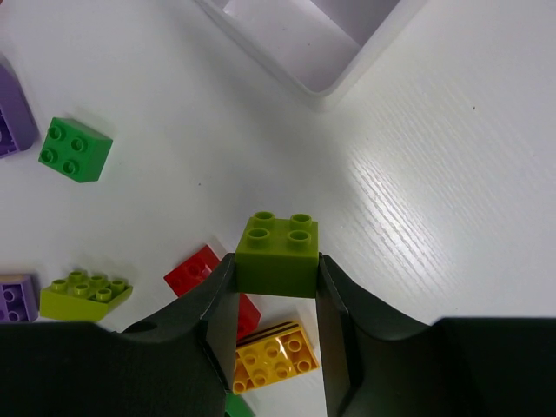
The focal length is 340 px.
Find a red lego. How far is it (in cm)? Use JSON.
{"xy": [194, 271], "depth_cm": 22.2}
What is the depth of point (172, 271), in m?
0.22
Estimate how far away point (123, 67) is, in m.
0.22
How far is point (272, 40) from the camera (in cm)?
20.7
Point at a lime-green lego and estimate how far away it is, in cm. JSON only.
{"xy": [276, 252], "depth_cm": 12.7}
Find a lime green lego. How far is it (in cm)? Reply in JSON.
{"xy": [82, 297], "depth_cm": 22.2}
